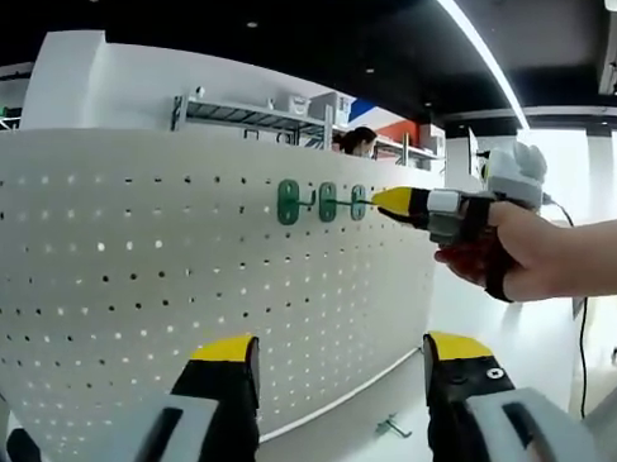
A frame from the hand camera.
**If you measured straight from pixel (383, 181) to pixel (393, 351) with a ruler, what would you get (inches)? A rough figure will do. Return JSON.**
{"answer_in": 12}

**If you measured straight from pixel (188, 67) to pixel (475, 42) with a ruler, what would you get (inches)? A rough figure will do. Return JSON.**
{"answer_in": 114}

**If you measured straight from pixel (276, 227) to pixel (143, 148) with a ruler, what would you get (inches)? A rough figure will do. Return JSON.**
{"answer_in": 6}

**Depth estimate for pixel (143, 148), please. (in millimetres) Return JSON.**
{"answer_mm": 176}

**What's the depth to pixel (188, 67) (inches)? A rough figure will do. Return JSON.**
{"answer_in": 87}

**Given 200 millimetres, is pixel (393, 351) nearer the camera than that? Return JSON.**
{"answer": false}

